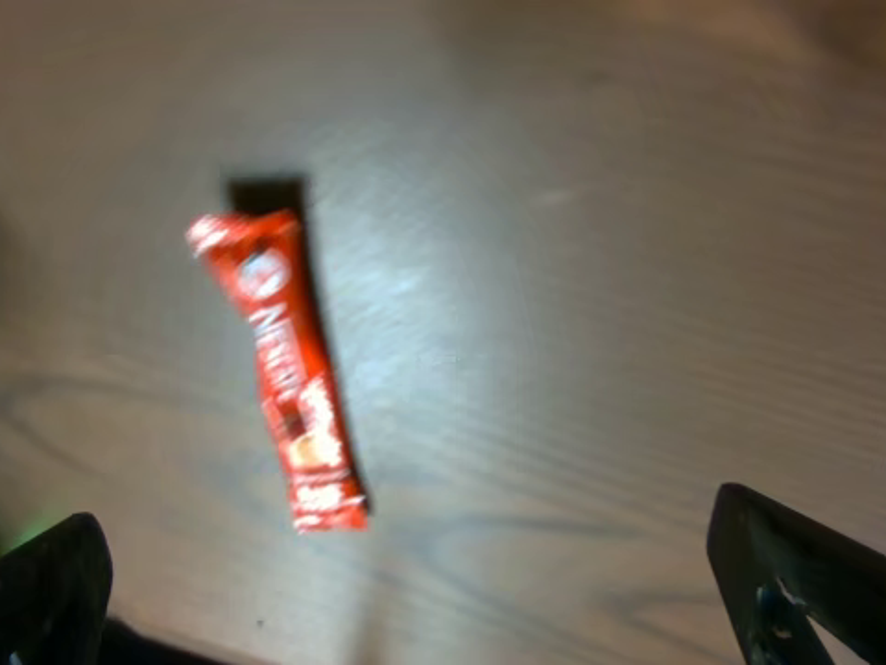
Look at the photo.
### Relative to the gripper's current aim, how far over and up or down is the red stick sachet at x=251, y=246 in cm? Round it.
left: 5 cm and up: 1 cm

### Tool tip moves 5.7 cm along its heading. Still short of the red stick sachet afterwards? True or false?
true

